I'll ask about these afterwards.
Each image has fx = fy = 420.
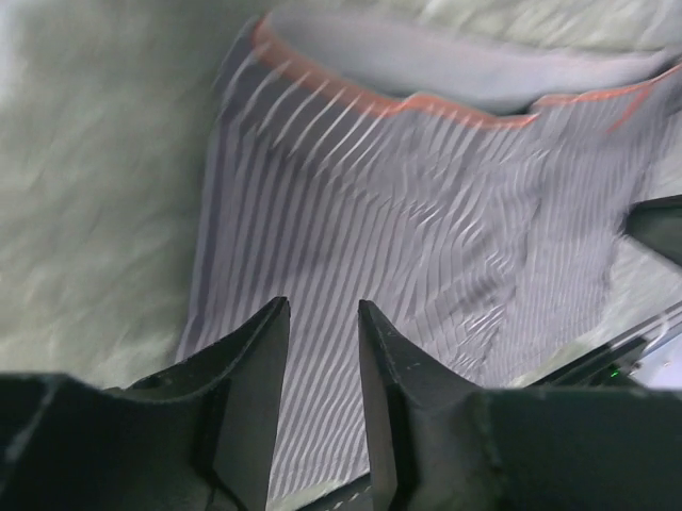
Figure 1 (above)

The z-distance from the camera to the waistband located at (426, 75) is 6.2 inches.
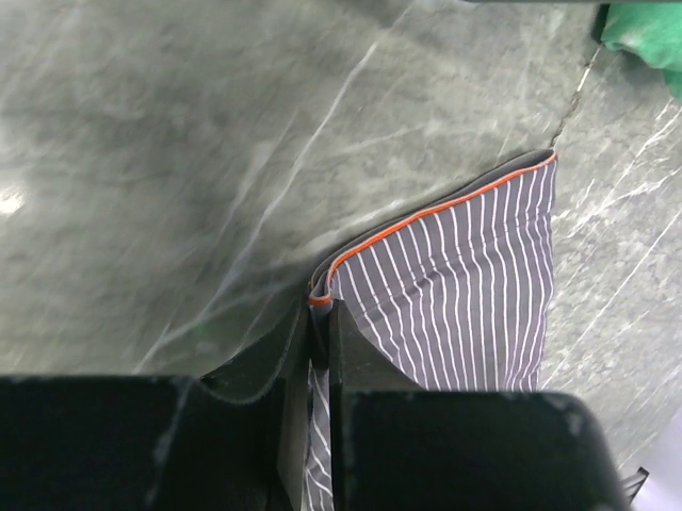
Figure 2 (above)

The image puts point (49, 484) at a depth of 1.1 inches.
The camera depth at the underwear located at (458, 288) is 8.2 inches.
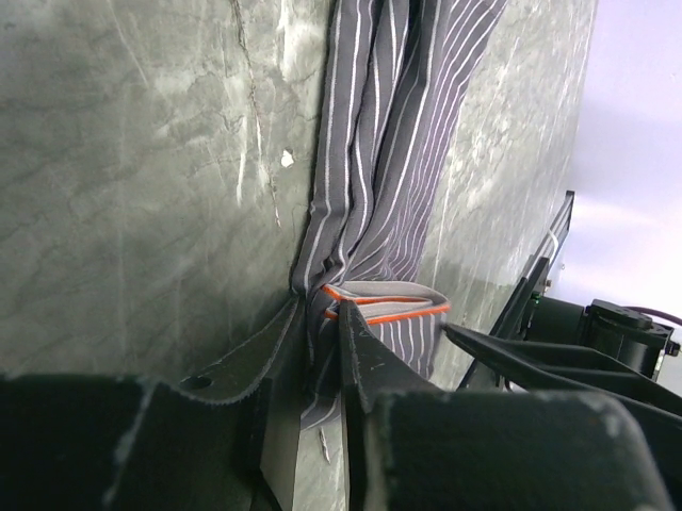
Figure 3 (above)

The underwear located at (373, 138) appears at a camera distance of 6.0 inches.
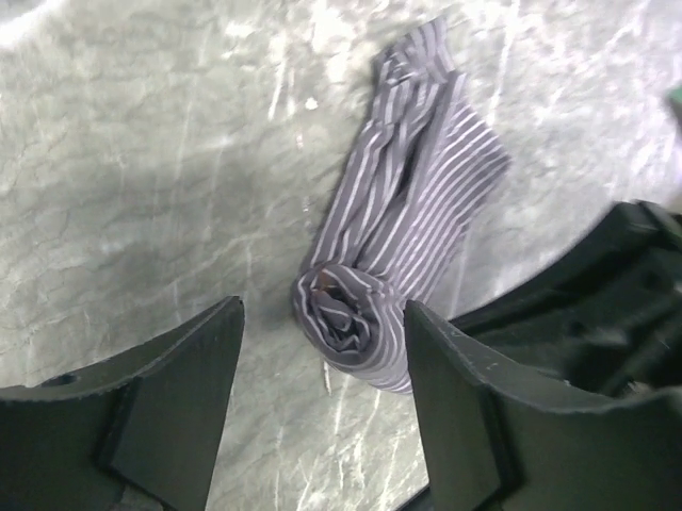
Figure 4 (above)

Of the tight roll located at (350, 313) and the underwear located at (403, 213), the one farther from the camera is the underwear.
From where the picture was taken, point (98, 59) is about 5.5 inches away.
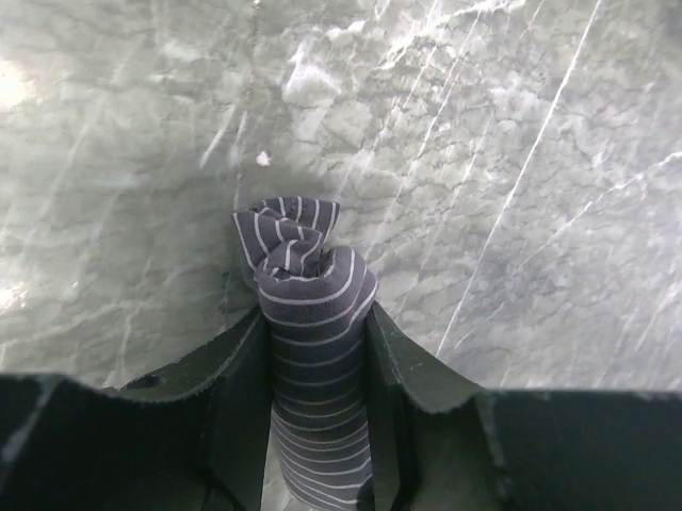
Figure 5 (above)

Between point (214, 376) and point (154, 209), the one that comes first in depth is point (214, 376).
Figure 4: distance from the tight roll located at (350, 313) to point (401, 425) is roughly 4.6 inches
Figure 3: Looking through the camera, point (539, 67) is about 13.9 inches away.
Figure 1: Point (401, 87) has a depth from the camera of 6.1 inches.
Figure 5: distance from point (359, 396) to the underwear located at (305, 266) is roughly 1.7 inches
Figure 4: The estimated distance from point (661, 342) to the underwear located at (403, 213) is 5.0 inches.
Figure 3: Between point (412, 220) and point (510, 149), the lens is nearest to point (412, 220).
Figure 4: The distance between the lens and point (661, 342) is 6.1 inches.
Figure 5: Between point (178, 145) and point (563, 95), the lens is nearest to point (178, 145).
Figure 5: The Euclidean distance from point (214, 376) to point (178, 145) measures 3.5 inches.
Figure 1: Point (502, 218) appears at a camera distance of 9.1 inches.
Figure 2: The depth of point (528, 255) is 9.0 inches.
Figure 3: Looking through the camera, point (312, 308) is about 5.9 inches away.
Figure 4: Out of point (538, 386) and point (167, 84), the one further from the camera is point (167, 84).
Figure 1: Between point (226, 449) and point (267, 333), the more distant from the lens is point (267, 333).
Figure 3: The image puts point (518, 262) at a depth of 18.1 inches.
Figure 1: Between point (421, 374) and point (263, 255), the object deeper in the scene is point (263, 255).
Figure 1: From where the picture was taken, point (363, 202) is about 6.7 inches away.
